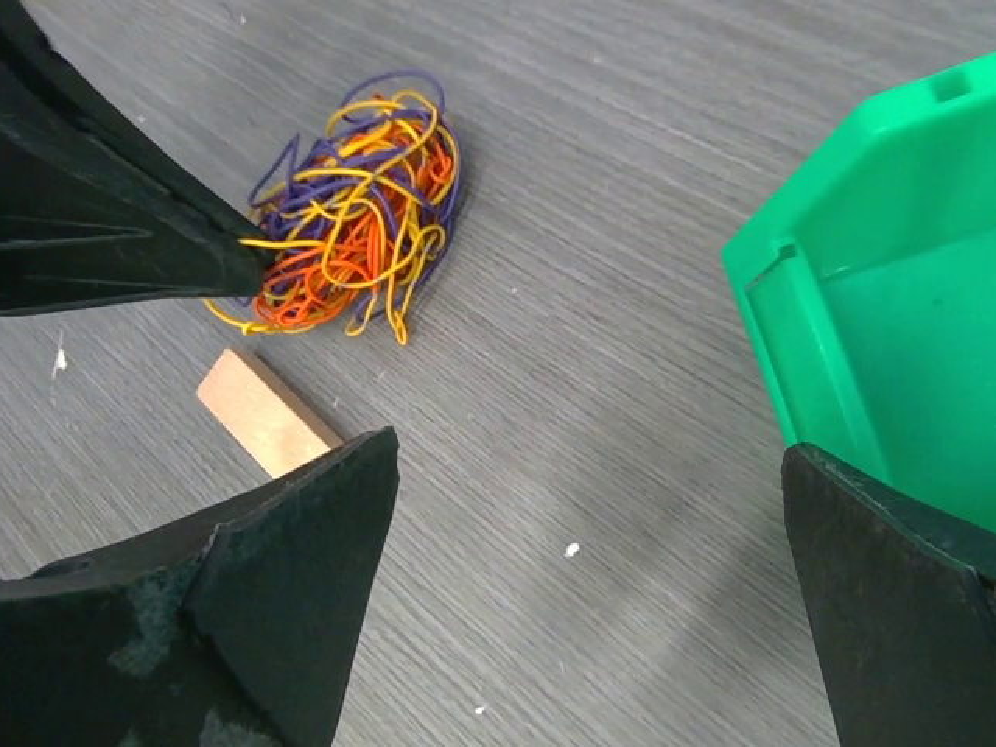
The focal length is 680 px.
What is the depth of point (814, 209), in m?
0.166
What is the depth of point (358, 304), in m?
0.272
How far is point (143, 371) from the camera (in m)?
0.304
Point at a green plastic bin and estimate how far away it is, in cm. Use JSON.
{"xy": [992, 265], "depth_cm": 20.1}
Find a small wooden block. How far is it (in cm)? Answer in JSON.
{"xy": [245, 396], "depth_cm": 26.4}
